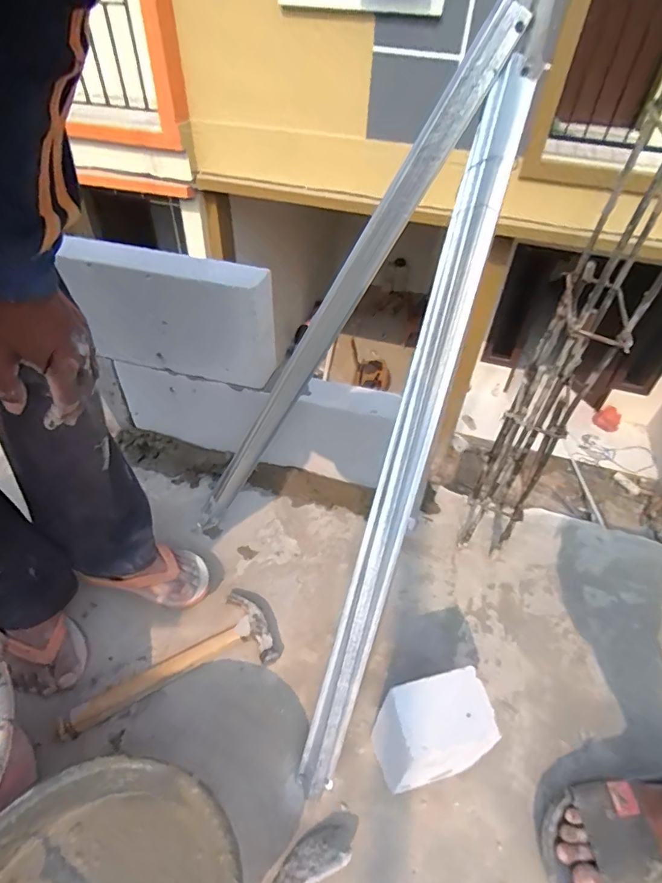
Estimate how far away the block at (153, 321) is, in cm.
85.4
